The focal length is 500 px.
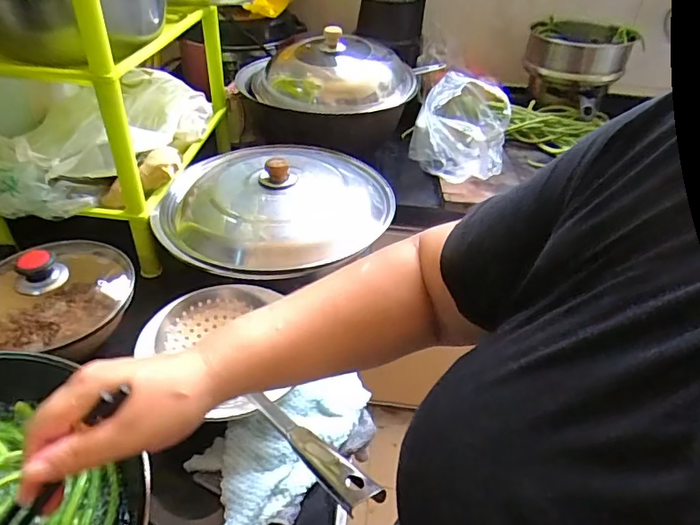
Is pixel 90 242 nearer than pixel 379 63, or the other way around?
pixel 90 242

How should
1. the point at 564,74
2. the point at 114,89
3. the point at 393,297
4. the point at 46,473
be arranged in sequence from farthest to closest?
the point at 564,74 → the point at 114,89 → the point at 393,297 → the point at 46,473

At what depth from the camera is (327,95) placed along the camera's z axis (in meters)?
0.92

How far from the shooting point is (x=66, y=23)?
23.98 inches

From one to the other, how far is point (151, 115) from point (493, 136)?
64.4 cm

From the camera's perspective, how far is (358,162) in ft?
2.71

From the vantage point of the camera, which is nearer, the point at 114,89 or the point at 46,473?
the point at 46,473

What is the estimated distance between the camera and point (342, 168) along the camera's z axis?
0.79 meters

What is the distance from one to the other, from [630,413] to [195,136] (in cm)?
82.3

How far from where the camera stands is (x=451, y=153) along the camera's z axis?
3.019 ft

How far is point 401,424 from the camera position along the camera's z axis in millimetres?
1517

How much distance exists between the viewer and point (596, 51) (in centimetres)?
108.2

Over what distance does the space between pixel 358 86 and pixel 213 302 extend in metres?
0.52

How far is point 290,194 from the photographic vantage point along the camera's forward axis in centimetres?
70.6

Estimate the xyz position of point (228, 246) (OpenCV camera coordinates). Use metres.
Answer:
(-0.164, -0.022, 0.665)

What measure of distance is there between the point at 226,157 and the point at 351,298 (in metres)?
0.53

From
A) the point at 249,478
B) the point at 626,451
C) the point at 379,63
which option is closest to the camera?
the point at 626,451

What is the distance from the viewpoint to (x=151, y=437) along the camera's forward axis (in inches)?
11.41

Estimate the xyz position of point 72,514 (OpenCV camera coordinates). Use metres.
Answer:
(-0.208, 0.189, 0.371)

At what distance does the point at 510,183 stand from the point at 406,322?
0.69 metres

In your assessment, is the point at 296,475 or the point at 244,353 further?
the point at 296,475

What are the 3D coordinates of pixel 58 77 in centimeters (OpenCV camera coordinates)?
(-34.7, -22.0, 57.6)

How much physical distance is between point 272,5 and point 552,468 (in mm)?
1077
